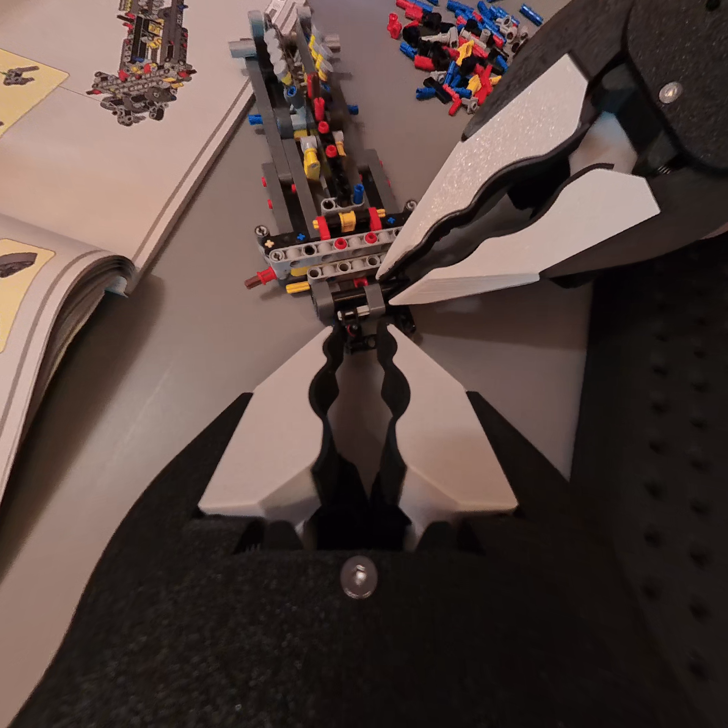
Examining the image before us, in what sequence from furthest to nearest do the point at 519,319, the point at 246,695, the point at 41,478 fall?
the point at 519,319, the point at 41,478, the point at 246,695

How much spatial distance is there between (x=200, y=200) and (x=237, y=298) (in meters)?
0.068

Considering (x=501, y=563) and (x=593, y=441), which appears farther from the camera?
(x=593, y=441)

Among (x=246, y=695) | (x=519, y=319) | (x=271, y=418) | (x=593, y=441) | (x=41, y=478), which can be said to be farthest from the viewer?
(x=519, y=319)

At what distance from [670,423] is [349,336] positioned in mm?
172

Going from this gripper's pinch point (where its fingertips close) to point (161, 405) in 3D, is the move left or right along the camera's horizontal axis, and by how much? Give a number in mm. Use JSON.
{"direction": "left", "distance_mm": 96}

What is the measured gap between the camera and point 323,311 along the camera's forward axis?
15.0 centimetres

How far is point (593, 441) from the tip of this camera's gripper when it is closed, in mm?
133

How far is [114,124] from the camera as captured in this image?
0.180 meters

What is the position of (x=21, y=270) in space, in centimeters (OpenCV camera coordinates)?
(-13.9, -3.8, 12.4)

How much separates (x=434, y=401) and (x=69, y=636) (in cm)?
8.6

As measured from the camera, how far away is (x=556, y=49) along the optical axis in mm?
108

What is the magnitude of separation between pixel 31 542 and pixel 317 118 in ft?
0.787

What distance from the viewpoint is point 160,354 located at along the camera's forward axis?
15.1cm

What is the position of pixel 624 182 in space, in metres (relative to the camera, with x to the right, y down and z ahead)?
(0.091, -0.064, 0.107)

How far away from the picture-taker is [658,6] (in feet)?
0.312

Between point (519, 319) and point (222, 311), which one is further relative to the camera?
point (519, 319)

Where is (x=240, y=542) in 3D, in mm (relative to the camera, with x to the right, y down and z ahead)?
(-23, 34, 58)

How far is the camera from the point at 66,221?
0.521 ft

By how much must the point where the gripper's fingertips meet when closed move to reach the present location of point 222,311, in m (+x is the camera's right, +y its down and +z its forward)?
(-0.075, -0.014, 0.009)

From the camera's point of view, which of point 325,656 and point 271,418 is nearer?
point 325,656

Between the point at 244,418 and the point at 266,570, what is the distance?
4.4cm

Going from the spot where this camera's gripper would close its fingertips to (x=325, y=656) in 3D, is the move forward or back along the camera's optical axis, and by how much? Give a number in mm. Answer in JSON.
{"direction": "back", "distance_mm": 111}

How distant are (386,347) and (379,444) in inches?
2.25

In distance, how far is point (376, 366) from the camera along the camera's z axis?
16.6 cm

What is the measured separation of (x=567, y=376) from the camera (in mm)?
182

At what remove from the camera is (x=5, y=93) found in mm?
174
